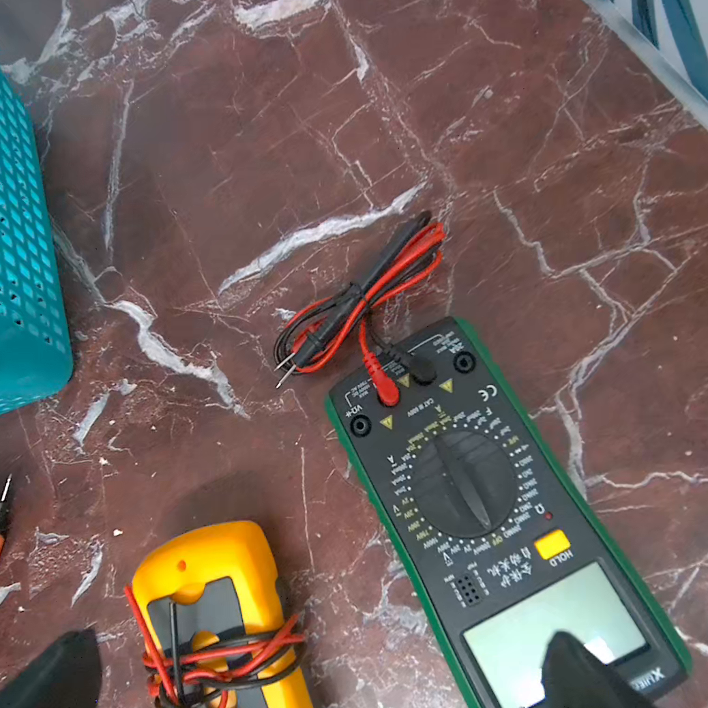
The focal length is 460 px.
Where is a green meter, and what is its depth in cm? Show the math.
Location: (517, 567)
Opposite edges: (411, 578), (579, 493)
Apparent size = sqrt((579 - 411)^2 + (578 - 493)^2) = 188 px
Real size: about 8.0 cm
Distance from the camera = focal length * real size / apparent size = 460 * 8.0 / 188 = 19.6 cm
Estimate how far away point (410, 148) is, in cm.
26.3
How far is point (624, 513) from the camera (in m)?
0.215
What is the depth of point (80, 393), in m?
0.287
